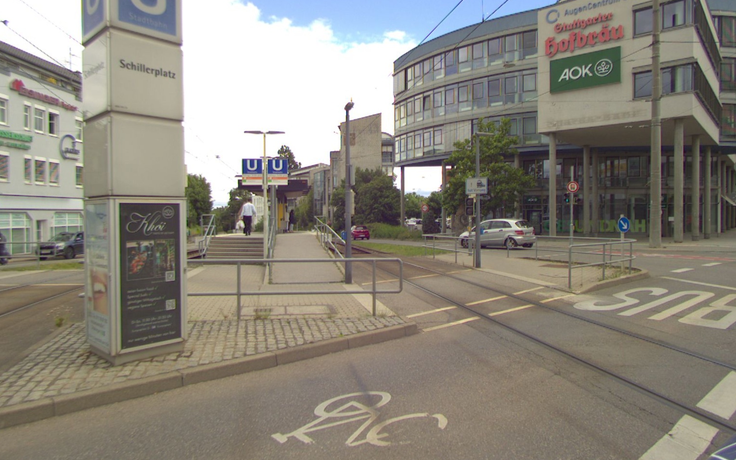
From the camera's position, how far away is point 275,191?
101 ft

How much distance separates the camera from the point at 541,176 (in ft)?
141

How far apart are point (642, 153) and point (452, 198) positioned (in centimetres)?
1764

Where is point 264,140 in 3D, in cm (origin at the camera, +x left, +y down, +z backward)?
(369, -307, -1688)

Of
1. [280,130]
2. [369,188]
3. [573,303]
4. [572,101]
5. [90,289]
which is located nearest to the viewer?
[90,289]

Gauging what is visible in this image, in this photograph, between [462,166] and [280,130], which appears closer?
[280,130]

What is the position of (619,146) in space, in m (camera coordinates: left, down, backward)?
(-20.29, -6.55, -40.03)

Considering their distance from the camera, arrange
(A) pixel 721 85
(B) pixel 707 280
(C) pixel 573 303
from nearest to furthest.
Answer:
(C) pixel 573 303 < (B) pixel 707 280 < (A) pixel 721 85

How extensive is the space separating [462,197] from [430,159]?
510 inches

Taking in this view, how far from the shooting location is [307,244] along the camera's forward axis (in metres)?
19.3

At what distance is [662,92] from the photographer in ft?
90.2

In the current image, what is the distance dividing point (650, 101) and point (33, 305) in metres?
30.4

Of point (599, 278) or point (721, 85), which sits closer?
point (599, 278)

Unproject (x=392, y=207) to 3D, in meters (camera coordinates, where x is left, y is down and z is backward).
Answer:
(-2.94, -2.71, -59.56)

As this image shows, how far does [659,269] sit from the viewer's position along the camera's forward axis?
14.1m

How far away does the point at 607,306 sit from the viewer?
833 centimetres

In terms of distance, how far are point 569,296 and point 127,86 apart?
26.8 ft

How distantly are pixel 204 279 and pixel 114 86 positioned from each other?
325 inches

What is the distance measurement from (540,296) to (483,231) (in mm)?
17374

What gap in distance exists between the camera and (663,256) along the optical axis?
62.8 feet

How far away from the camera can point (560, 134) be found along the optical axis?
33.5 m

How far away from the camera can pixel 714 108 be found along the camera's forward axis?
32938 millimetres

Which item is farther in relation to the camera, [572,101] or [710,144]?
[710,144]
